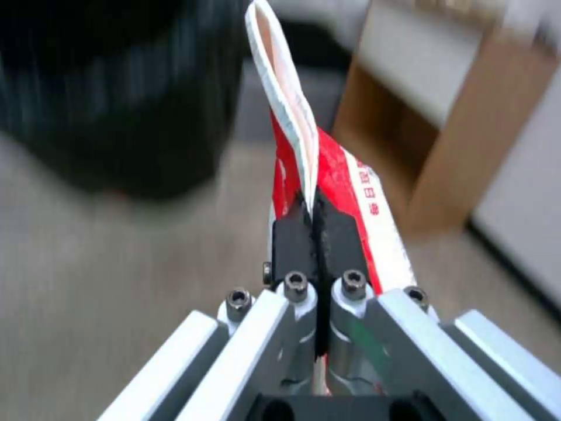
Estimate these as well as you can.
Between the spot at pixel column 385, row 66 and the spot at pixel column 104, row 223, what's closest to the camera? Answer in JSON.
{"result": "spot at pixel column 104, row 223"}

Let me know the depth of the spot at pixel column 397, row 64. I need it in inches. Answer in JSON.
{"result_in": 30.1}

the depth at the spot at pixel column 513, row 116 in inches? Answer in JSON.
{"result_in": 29.2}

in the picture how much farther away the spot at pixel column 338, row 99 is than the spot at pixel column 19, row 271
I need it in inches. Answer in JSON.
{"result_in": 19.7}

